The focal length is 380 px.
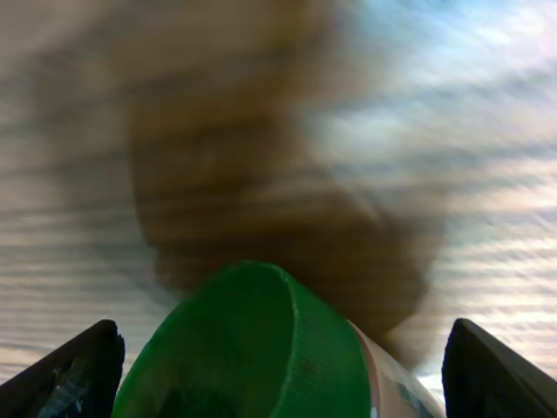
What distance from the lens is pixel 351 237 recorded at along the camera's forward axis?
0.104m

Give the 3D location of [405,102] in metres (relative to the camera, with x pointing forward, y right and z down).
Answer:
(0.084, 0.028, -0.023)

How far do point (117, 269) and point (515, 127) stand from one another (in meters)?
0.112

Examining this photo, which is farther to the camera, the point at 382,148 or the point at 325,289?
the point at 325,289

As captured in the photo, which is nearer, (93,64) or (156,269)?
(93,64)

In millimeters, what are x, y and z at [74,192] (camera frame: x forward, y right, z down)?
(99, -55, -5)

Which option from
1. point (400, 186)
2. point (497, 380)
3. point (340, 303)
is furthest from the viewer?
point (340, 303)

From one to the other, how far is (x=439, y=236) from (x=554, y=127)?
36mm

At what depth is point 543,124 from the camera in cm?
8.6

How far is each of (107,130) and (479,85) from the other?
8.5 cm

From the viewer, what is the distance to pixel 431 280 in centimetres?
11.2

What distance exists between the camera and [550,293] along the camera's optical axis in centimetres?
11.3

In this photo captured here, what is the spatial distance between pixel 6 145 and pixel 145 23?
50mm

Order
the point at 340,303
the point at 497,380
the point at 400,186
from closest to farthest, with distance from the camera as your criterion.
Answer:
1. the point at 497,380
2. the point at 400,186
3. the point at 340,303

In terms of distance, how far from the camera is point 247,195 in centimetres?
9.8

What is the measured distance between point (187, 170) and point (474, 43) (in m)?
0.069

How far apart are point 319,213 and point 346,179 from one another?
0.012 meters

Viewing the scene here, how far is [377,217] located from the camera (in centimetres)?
10.1

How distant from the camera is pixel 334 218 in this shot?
10.1 cm

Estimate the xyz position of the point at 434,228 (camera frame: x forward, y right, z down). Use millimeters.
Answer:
(102, 41, 5)

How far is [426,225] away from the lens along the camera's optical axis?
0.102 m

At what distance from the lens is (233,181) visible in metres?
0.096

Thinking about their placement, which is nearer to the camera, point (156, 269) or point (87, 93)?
point (87, 93)
